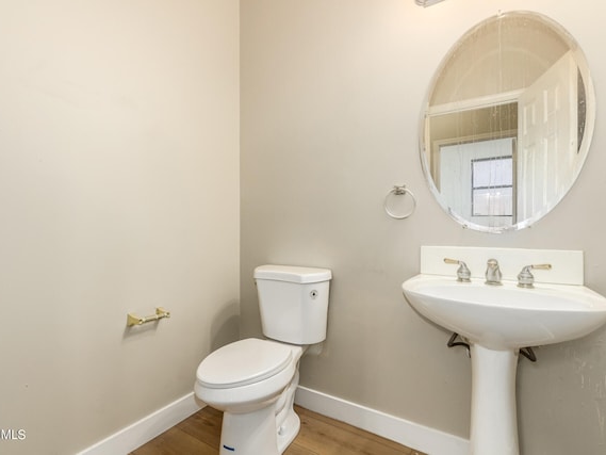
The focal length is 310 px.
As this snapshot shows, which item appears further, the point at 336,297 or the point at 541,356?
the point at 336,297

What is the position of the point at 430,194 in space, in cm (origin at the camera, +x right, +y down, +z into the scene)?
(55, -14, 136)

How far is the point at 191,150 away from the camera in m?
1.63

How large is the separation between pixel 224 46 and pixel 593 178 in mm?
1861

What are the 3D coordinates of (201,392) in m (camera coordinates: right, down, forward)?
(-0.36, 0.58, 1.09)

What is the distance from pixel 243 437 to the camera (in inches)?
47.5

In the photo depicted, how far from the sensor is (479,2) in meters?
1.27

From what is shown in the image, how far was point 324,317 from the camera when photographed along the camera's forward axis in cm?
157

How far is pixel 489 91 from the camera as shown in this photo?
1.29 metres

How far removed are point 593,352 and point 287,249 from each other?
1298mm

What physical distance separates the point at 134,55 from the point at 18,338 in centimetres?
121

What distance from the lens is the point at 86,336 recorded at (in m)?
1.21

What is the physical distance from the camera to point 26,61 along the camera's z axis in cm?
104

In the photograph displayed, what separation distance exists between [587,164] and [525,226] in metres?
0.27

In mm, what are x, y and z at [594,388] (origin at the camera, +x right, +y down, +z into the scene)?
(1001, 552, 1114)

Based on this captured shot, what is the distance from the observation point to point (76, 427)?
118cm

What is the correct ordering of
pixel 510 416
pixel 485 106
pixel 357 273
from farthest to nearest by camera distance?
pixel 357 273
pixel 485 106
pixel 510 416

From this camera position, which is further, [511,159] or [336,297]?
[336,297]

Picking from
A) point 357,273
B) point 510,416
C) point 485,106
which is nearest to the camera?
point 510,416

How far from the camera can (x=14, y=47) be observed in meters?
1.02

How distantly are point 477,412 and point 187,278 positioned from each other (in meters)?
1.36

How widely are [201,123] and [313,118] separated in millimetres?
608

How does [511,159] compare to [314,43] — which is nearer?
[511,159]
